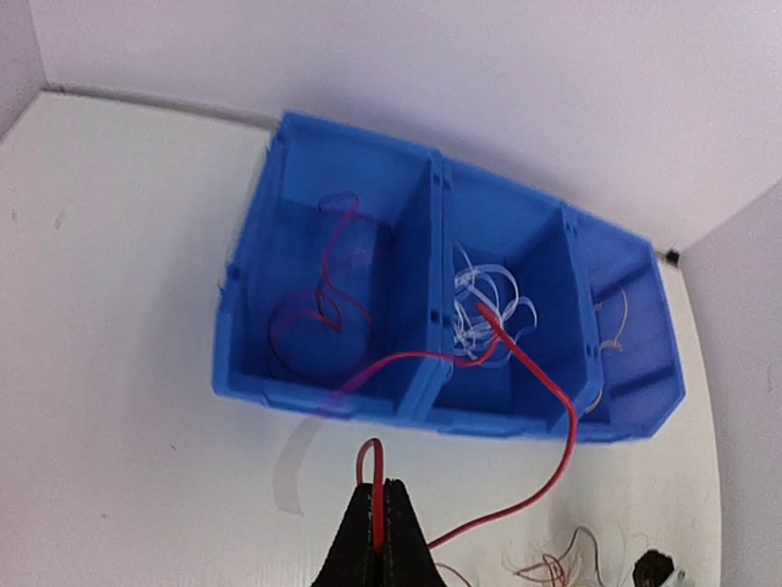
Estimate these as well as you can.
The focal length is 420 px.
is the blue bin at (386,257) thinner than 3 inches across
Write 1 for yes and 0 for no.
0

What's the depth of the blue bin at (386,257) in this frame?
~44.1 centimeters

